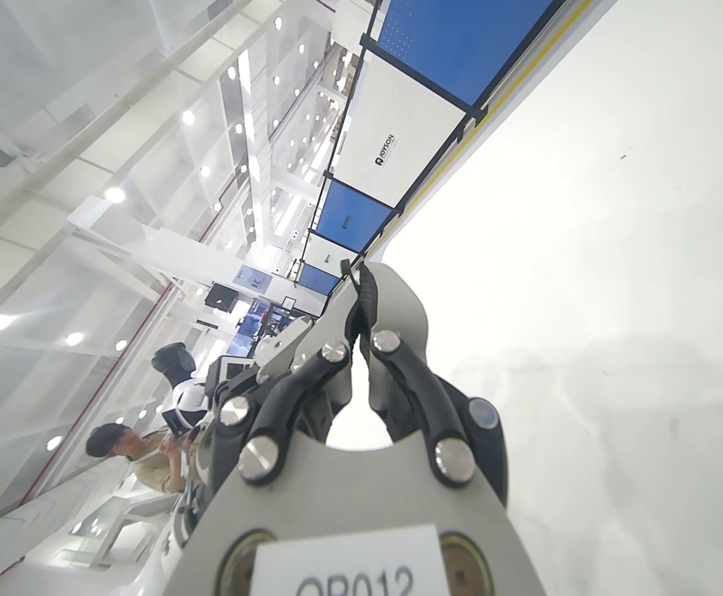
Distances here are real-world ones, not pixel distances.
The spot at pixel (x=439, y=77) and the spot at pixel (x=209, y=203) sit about 4.89 metres from each other.
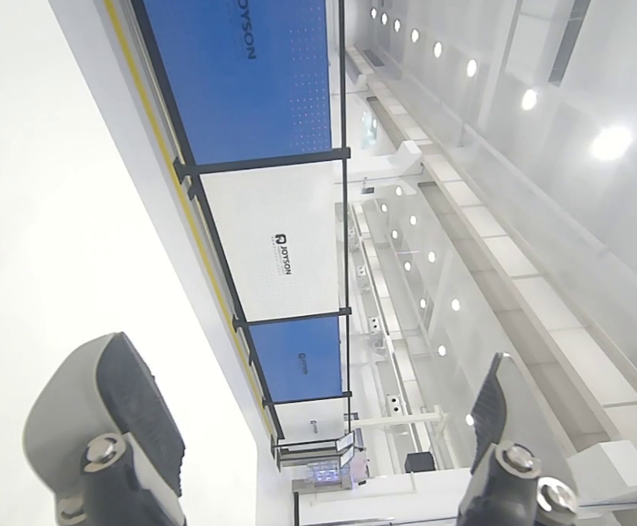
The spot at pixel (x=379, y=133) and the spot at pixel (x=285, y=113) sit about 4.88 metres from each other.
